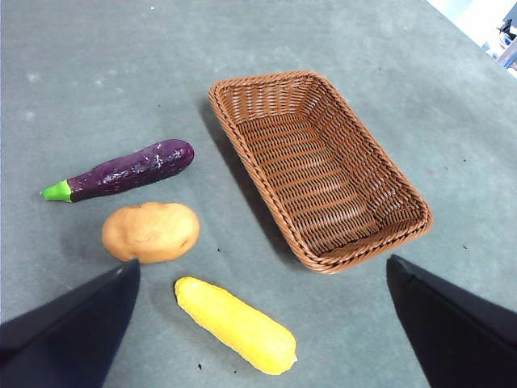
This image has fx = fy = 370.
so is the eggplant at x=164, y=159 left of the tool tip or what
(yes/no) -> yes
How far forward must the end effector still travel before its fingertips come level with the eggplant? -> 304 millimetres
Going 70 millimetres along the direction the fingers point: short of the yellow vegetable at x=259, y=339 still? (yes/no) -> yes
What's the left-right and up-down distance between where the gripper is pointing and the yellow vegetable at x=259, y=339? -> left: 4 millimetres / down: 164 millimetres
